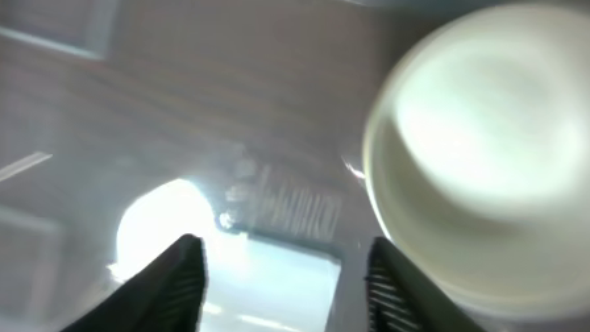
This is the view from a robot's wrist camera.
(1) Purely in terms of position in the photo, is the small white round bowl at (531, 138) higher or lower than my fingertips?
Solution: In the photo, the small white round bowl at (531, 138) appears higher than the fingertips.
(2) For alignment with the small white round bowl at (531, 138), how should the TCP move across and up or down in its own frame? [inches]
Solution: The in-plane displacement from the gripper axis to the small white round bowl at (531, 138) amounts to 4.9 inches to the right and 1.0 inches down.
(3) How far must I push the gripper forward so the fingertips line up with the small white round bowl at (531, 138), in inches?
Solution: Approximately 4.5 inches.
